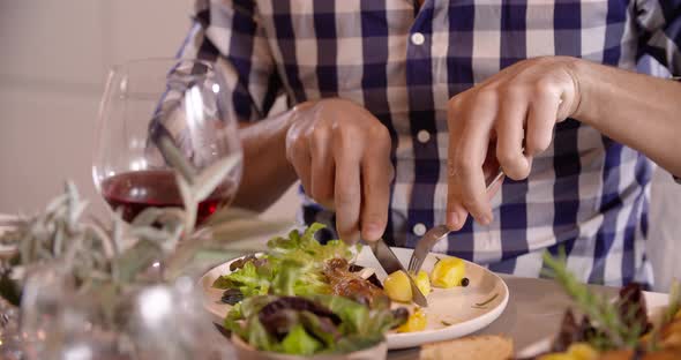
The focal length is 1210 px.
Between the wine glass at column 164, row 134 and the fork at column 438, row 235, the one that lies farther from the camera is the fork.
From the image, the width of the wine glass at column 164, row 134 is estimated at 4.2 inches.
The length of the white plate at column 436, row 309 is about 9.9 inches.
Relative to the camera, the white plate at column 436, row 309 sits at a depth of 39.5 inches.
